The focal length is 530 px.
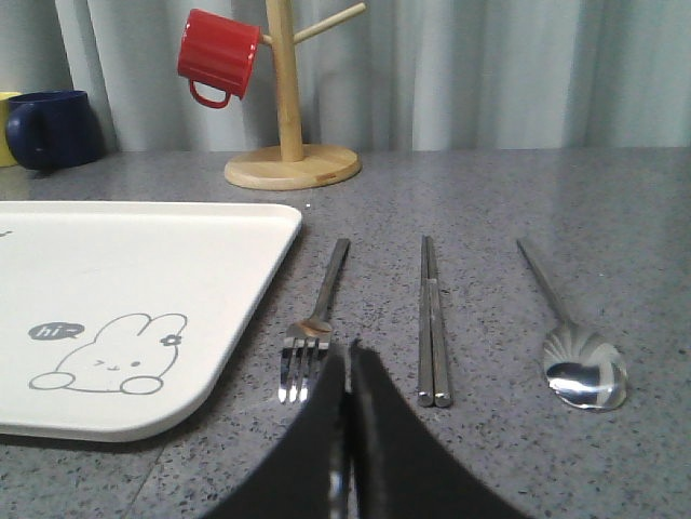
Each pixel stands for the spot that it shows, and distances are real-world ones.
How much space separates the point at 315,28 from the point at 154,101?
0.860ft

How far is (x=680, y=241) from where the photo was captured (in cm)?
38.7

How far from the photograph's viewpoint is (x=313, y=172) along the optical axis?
1.784 feet

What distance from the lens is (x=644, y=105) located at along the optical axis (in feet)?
1.991

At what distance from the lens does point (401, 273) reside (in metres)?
0.359

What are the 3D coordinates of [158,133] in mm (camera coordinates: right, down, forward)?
(-242, -149, 704)

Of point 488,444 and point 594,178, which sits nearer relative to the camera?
point 488,444

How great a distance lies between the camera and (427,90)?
622mm

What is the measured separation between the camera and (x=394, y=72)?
2.075ft

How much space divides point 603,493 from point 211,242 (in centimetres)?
30.8

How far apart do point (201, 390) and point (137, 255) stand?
195mm

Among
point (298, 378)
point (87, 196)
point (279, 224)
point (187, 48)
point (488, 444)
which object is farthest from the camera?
point (87, 196)

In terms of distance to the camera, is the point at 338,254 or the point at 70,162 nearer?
the point at 338,254

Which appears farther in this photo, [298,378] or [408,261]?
[408,261]

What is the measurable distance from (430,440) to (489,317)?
23.8 cm

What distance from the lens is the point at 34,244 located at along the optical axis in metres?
0.419

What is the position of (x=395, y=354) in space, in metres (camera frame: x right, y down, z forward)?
(0.028, 0.056, 0.277)

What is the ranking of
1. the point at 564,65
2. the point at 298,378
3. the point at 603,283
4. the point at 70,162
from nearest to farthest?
the point at 298,378
the point at 603,283
the point at 564,65
the point at 70,162

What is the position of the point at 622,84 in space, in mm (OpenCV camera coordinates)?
(315, -182, 604)

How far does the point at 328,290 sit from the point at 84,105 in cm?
47.4

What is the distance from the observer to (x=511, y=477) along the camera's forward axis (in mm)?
204

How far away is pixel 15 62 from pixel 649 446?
2.557 ft

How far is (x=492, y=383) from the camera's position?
0.253m
